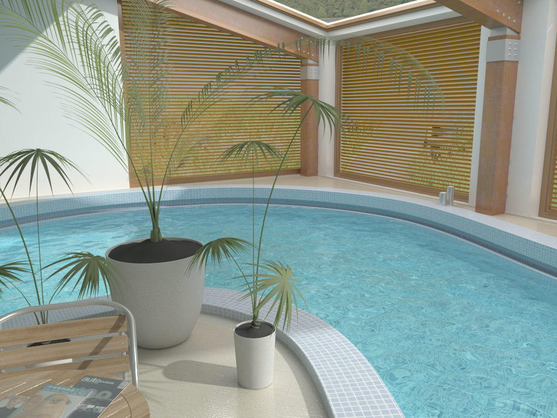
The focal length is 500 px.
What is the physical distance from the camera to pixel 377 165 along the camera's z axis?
1632 cm

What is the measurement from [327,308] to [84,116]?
6703mm

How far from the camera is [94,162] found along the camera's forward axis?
31.1 ft

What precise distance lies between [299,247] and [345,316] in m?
2.26

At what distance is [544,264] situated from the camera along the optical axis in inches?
222

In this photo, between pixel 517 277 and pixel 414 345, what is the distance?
2.20 meters

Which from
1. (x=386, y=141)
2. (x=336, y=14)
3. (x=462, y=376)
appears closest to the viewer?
(x=462, y=376)

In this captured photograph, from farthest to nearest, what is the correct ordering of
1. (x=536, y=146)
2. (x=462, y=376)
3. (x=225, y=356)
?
(x=536, y=146)
(x=462, y=376)
(x=225, y=356)

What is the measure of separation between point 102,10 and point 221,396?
27.5 feet

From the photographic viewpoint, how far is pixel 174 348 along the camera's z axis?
334 cm

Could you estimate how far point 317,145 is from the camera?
11551 mm

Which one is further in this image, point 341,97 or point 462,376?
point 341,97

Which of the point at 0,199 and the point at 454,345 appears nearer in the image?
the point at 454,345

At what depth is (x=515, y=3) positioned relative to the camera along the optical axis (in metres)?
6.79

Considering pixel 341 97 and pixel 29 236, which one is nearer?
pixel 29 236

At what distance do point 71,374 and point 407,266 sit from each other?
4.72 m

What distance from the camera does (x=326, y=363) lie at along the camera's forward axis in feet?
9.77

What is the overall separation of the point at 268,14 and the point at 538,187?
20.0ft

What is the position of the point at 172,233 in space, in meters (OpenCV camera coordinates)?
(-1.59, 0.37, 7.43)

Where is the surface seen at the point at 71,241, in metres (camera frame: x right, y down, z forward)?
(-2.95, 0.46, 7.05)

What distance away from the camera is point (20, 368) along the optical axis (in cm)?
310

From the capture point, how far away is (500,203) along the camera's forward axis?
7.37 meters

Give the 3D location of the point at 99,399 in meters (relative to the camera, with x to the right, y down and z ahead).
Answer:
(-0.54, 0.58, 1.50)
